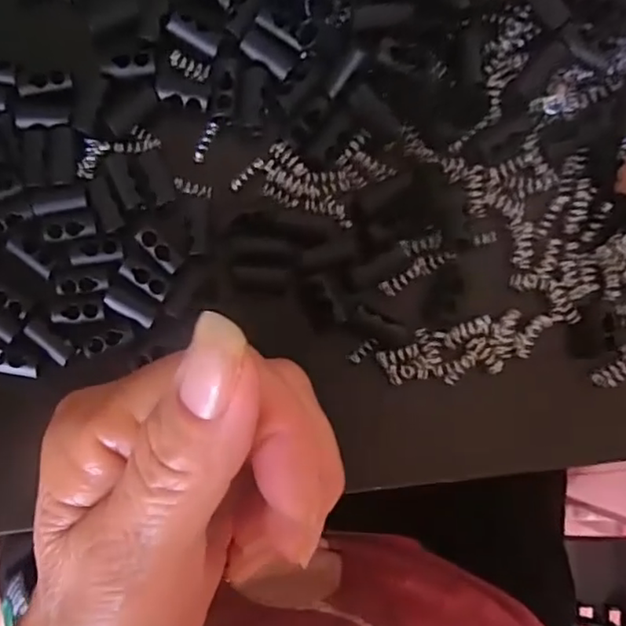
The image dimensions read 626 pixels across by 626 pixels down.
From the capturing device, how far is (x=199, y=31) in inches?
8.20

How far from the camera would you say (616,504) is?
109.4 cm

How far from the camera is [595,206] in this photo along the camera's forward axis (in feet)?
0.738

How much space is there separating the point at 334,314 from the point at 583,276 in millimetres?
80

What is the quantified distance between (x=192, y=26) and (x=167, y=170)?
0.045 metres

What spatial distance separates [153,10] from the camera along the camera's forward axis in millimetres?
207

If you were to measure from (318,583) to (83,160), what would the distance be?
229 millimetres

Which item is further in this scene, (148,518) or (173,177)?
(173,177)

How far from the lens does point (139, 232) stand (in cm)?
19.9

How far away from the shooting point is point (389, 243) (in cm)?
21.4

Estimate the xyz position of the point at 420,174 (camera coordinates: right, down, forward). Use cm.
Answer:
(3.1, -4.2, 21.9)

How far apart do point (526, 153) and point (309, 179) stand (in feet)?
0.226

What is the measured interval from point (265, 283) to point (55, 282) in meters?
0.069

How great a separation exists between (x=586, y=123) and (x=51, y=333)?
17.7 cm

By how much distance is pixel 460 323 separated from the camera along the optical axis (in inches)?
8.50

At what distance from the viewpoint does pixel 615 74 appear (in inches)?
8.93

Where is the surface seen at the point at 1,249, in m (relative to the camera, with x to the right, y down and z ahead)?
(-0.104, -0.021, 0.191)

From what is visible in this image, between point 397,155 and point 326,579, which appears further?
point 326,579

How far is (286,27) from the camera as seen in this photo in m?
0.212

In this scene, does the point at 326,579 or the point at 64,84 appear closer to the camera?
the point at 64,84

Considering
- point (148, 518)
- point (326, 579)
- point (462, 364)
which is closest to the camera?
point (148, 518)

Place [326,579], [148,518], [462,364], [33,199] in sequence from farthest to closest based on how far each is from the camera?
[326,579] > [462,364] > [33,199] > [148,518]

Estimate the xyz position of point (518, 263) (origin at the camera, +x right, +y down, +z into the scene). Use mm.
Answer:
(63, -13, 222)
